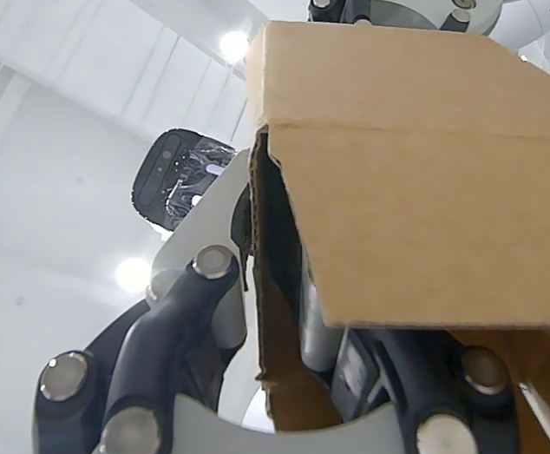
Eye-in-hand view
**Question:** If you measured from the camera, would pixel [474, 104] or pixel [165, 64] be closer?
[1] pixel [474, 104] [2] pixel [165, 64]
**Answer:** 1

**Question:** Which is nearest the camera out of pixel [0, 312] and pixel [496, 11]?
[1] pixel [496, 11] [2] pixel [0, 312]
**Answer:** 1

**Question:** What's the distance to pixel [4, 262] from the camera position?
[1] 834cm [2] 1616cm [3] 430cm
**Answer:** 3

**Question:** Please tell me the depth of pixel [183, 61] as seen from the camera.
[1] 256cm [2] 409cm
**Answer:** 2

